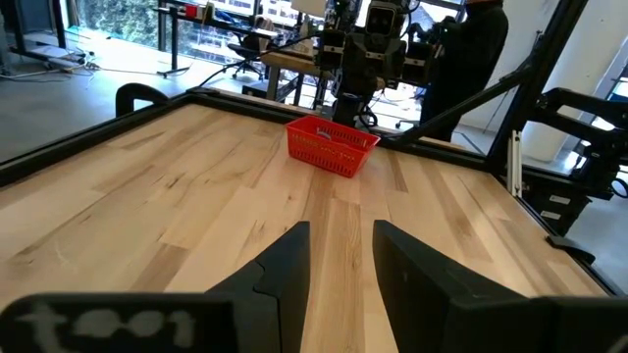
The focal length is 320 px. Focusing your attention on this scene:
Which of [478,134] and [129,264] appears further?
[478,134]

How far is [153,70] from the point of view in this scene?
373.0 cm

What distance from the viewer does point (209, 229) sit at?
1.154 ft

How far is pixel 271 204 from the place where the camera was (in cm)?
42.5

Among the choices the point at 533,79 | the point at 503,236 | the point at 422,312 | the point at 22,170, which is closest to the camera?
the point at 422,312

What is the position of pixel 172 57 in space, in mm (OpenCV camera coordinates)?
(-1767, -1513, 3879)

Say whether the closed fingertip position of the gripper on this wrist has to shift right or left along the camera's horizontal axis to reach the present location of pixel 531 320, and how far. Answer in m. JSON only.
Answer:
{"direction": "right", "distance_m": 0.018}

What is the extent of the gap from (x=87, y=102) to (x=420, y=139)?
312.0 cm

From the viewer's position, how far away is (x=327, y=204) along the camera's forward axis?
45.6cm

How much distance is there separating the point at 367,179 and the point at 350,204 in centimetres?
10.2

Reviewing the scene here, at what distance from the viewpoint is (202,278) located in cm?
28.9

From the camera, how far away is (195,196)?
1.322 ft

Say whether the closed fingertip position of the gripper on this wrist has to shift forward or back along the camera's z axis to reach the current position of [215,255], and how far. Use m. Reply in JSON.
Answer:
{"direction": "forward", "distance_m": 0.210}

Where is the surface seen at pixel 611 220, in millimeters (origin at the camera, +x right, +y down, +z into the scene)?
(2589, 347, 2755)

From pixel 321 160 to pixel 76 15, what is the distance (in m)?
5.176

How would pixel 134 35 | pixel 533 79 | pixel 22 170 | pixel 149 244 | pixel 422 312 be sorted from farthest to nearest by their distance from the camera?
1. pixel 134 35
2. pixel 533 79
3. pixel 22 170
4. pixel 149 244
5. pixel 422 312

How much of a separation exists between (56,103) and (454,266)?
11.368ft

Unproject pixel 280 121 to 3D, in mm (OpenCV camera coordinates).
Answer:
(-84, -138, 740)

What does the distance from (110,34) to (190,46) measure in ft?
3.715

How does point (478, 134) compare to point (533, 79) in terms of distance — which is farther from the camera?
point (478, 134)

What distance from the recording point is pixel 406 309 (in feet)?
0.259

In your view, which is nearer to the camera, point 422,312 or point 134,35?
point 422,312

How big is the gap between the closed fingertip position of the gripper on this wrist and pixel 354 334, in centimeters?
19.6

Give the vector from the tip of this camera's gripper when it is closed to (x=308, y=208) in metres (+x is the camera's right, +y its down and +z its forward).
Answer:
(-0.020, 0.019, 0.325)

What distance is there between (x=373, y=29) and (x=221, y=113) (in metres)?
0.375

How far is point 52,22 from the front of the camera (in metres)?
3.758

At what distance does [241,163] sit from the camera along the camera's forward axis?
517mm
